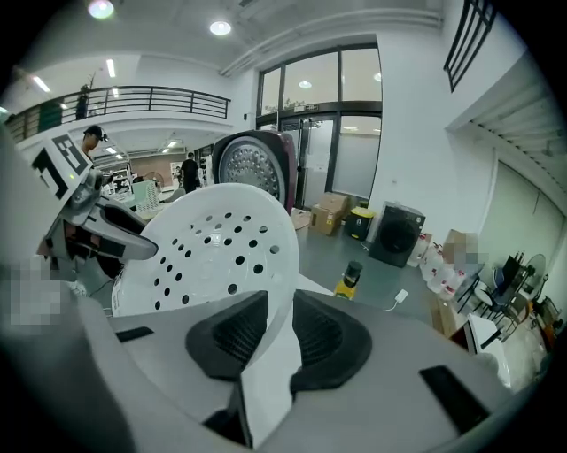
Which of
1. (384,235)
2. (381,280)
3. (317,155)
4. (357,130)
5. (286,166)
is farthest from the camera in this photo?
(317,155)

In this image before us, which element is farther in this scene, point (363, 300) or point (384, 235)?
point (384, 235)

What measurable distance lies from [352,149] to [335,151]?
368mm

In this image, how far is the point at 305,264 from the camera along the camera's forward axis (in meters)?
1.702

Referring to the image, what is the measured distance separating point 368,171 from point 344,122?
46.97 inches

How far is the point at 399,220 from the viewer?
148.7cm

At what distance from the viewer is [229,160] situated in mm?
315

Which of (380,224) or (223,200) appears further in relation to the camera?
(380,224)

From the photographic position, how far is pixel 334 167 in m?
2.755

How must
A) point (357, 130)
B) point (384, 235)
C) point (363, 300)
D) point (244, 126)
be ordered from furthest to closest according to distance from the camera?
point (244, 126) > point (357, 130) > point (384, 235) > point (363, 300)

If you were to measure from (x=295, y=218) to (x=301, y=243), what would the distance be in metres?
0.968

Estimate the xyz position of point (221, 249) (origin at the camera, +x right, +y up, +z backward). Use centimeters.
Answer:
(-7.4, -3.1, -15.6)

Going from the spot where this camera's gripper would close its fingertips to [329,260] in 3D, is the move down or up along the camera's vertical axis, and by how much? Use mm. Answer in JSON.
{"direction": "down", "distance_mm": 464}

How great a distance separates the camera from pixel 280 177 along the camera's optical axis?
0.245 m

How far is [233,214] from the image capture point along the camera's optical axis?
17.2 centimetres

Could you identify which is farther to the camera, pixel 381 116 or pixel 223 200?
pixel 381 116

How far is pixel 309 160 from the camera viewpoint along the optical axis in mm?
3059

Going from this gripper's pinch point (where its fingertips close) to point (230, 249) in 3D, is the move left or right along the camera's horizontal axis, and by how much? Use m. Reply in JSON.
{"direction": "left", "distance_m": 0.054}

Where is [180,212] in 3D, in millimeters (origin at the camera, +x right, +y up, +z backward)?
(-146, 16, -168)

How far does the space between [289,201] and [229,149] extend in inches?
7.95

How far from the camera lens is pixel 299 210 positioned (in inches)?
139.17

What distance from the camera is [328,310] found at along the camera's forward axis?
2.69 inches

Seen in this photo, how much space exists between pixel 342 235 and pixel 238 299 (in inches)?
104.31

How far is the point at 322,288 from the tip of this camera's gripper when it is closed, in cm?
42.7

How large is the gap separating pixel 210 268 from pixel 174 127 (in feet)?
14.934

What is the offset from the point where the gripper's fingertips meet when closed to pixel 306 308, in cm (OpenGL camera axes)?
(2.4, -0.5, 2.4)

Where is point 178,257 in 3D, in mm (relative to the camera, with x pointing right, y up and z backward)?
(-138, -45, -153)
